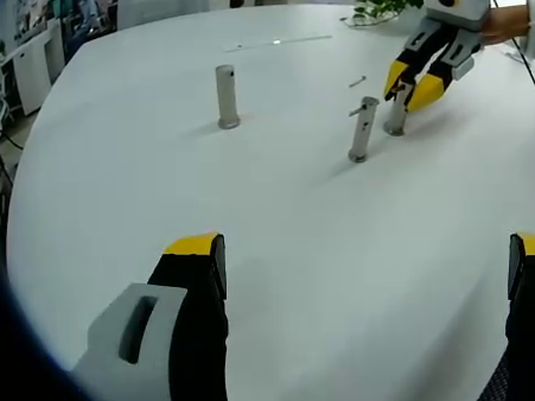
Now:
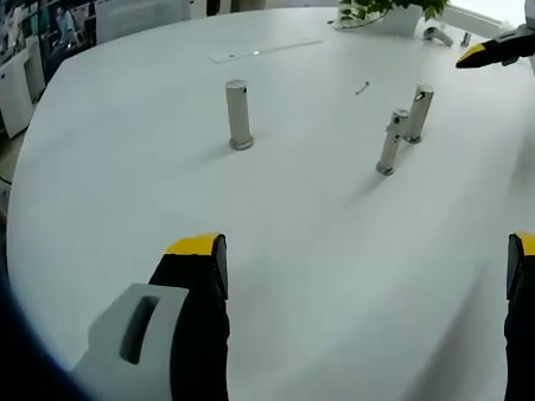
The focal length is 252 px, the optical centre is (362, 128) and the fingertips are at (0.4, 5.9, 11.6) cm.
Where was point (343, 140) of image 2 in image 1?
[324, 127]
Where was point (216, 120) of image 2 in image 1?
[210, 102]
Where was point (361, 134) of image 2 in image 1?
[343, 123]
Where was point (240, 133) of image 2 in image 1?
[227, 113]
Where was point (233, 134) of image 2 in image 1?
[221, 114]
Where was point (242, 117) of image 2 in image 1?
[229, 99]
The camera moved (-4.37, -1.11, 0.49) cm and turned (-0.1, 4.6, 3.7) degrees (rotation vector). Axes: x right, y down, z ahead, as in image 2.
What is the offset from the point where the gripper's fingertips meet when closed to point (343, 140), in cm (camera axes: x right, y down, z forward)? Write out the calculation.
In image 1: (324, 127)
Lens distortion: small
With the camera's turn undone = (324, 127) rotated by (0.1, -4.6, -3.7) degrees = (303, 130)
Disparity in x = 303 - 343 = -40 px
Pixels from centre = 303 - 362 = -59 px
Depth = (focal length × move right - pixels from centre × move ahead) / disparity = (252 × (-4.37) - (-59) × 0.49) / (-40) = (-1101.24 - (-28.91)) / (-40) = -1072.33 / (-40) = 26.8 cm
Right of the camera = (x - centre x) × depth / focal length = (343 - 362) × 26.8 / 252 = -2.0 cm
Down from the camera = (y - centre y) × depth / focal length = (140 - 128) × 26.8 / 252 = 1.3 cm
From the fingertips = (right, down, depth) - fingertips = (-2.0, 1.3, 26.8) - (0.4, 5.9, 11.6) = (-2.4, -4.6, 15.2) cm
Between the fingers? no
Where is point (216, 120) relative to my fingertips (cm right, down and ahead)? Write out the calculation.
In image 1: (210, 102)
Lens distortion: too large to triangulate
Estimated depth ≈ 25.4 cm
Right of the camera ≈ -16.8 cm
Down from the camera ≈ -0.9 cm
From the fingertips = (right, down, depth) - fingertips = (-16.8, -0.9, 25.4) - (0.4, 5.9, 11.6) = (-17.2, -6.8, 13.8) cm
Between the fingers? no
